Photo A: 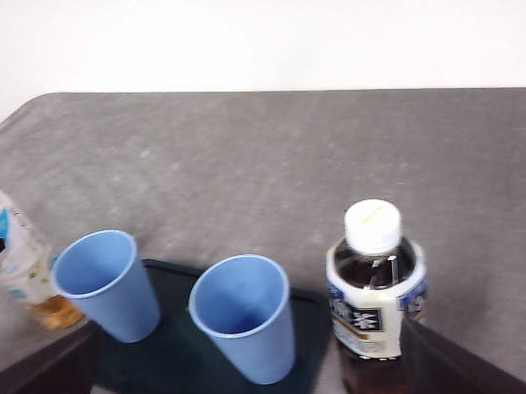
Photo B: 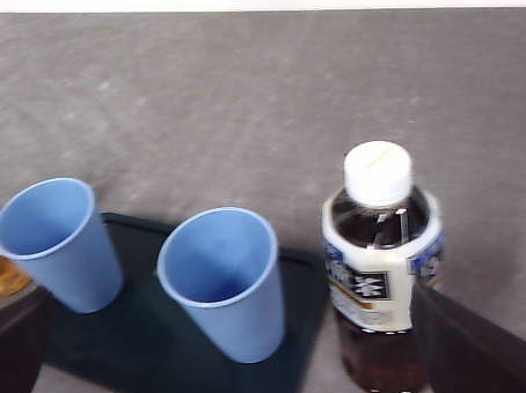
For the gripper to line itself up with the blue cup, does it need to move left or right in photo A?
left
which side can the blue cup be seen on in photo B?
left
